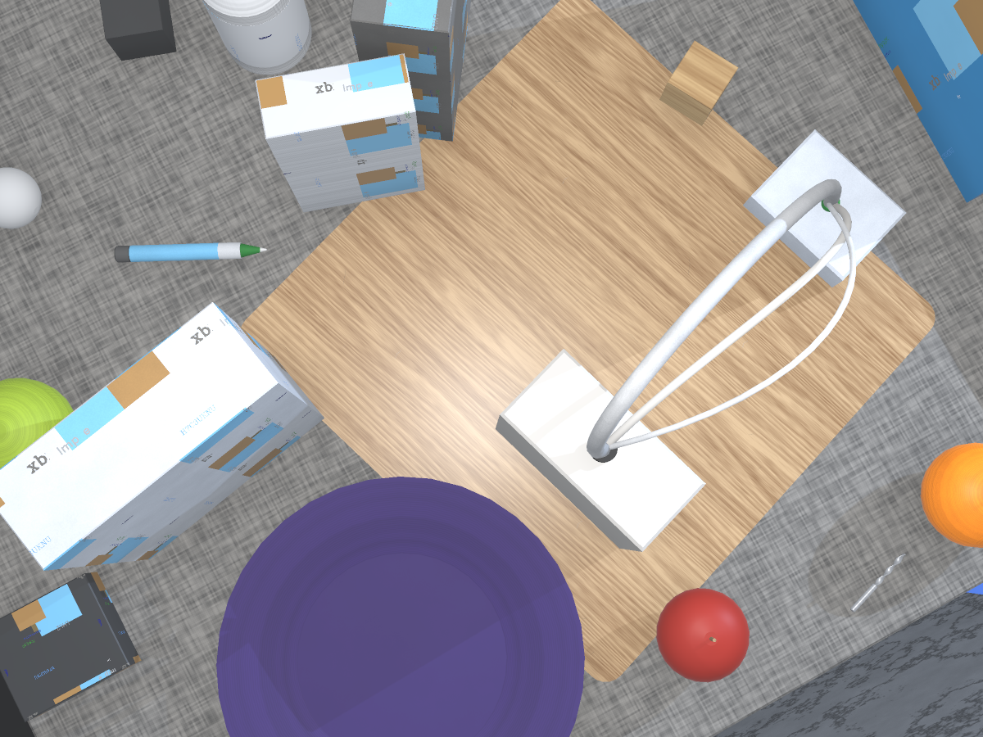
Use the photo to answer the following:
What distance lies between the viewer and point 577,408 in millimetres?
762

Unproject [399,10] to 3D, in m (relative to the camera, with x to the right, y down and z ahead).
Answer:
(-0.054, -0.211, 0.706)

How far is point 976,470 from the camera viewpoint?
0.82 meters

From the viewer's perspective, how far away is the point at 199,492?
77.4 cm

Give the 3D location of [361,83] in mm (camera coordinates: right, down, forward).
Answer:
(-79, -174, 730)

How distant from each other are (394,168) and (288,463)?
0.23 meters

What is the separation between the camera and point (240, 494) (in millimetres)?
868

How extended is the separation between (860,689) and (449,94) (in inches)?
36.61

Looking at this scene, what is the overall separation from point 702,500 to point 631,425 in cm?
16.4

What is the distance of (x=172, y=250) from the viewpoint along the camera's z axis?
0.88m

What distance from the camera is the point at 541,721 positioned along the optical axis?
2.752 ft

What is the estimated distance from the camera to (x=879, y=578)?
0.87 m

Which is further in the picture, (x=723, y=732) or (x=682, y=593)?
(x=723, y=732)

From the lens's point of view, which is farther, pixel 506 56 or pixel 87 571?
pixel 506 56

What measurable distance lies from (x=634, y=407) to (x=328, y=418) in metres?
0.22

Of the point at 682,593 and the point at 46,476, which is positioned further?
the point at 682,593

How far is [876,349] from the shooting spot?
35.11 inches

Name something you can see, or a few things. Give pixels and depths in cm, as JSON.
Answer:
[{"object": "cube", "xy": [698, 83], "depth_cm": 87.6}, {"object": "box", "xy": [344, 132], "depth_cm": 74.0}]
